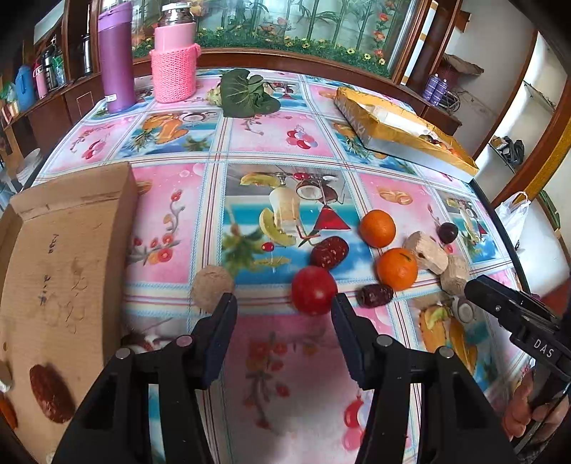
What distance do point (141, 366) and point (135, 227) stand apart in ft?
0.424

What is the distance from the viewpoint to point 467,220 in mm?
251

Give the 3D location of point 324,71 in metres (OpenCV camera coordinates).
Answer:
(0.216, -0.916, 0.918)

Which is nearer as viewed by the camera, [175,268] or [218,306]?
[218,306]

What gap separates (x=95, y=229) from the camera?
0.104 metres

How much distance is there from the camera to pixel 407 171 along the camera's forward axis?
276 mm

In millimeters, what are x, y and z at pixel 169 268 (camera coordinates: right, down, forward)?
(-81, 20, 140)

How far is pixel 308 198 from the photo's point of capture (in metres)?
0.200

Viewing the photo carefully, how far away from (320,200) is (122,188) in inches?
6.67

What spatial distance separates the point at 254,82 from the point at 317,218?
248 mm

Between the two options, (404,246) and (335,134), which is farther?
(335,134)

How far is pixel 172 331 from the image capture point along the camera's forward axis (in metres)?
0.117

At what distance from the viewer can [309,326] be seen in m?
0.136

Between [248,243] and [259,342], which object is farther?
[248,243]

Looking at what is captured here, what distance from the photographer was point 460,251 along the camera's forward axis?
20.8cm

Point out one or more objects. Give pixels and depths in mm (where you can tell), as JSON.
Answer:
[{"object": "purple flask", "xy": [116, 57]}, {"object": "green leaf", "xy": [242, 95], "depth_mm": 260}, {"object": "pink jar", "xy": [175, 54]}, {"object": "brown cardboard box", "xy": [67, 250]}, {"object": "red tomato", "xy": [314, 290], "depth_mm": 125}, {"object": "dark plum", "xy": [448, 233], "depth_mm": 199}]

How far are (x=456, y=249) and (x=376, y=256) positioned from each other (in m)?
0.136

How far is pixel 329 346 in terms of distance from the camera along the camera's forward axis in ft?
0.428
